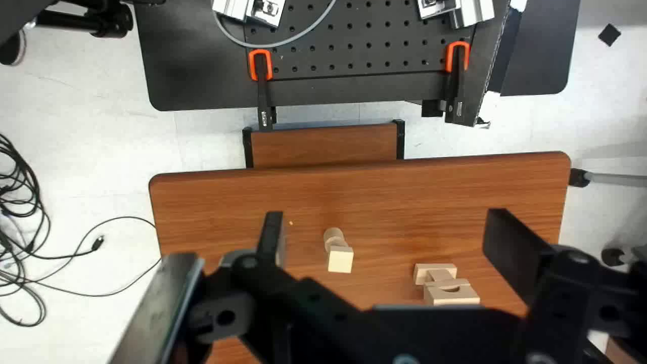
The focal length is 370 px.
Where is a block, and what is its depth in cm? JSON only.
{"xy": [340, 254], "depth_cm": 47.2}
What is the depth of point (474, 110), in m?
0.533
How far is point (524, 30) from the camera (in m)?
0.521
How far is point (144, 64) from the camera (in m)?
0.487
